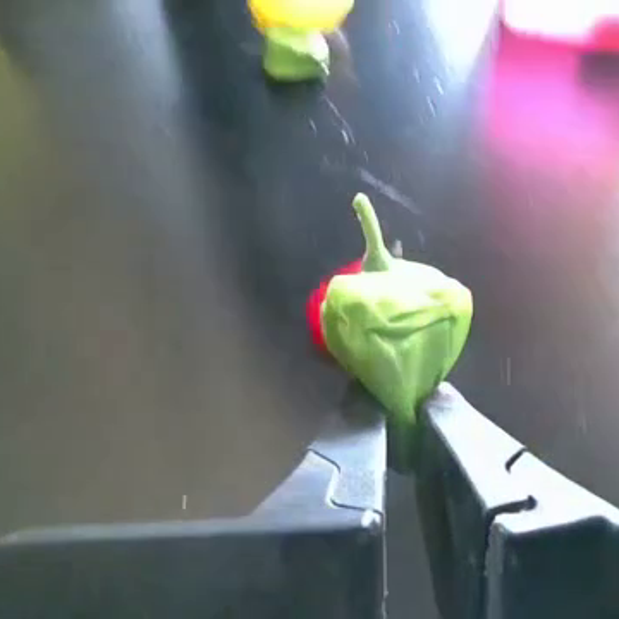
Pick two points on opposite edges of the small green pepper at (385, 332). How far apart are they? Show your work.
Actual span ≈ 2.7 cm
Endpoints: (321, 313), (458, 354)
Span in the image = sqrt((458 - 321)^2 + (354 - 313)^2) = 143 px
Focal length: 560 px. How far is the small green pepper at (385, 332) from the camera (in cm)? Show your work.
Depth = focal length * actual span / span in the image = 560 * 2.7 / 143 = 10.6 cm
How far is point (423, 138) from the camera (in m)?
0.305
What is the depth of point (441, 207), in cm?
27.6
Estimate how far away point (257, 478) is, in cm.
20.1
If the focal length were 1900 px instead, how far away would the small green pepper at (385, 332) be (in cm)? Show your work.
Depth = focal length * actual span / span in the image = 1900 * 2.7 / 143 = 35.9 cm
